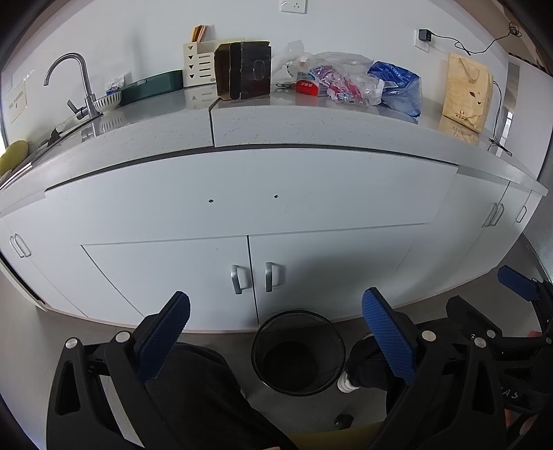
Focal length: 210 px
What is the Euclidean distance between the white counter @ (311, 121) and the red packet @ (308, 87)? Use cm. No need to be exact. roughly 11 centimetres
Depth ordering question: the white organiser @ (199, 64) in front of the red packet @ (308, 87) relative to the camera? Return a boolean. false
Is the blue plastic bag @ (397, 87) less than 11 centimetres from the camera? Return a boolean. false
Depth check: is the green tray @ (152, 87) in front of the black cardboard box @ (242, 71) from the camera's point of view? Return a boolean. false
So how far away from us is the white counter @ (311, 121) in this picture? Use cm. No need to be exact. roughly 23 centimetres
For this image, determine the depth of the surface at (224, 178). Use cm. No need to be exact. roughly 28 centimetres
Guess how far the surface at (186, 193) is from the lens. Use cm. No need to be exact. roughly 29 centimetres
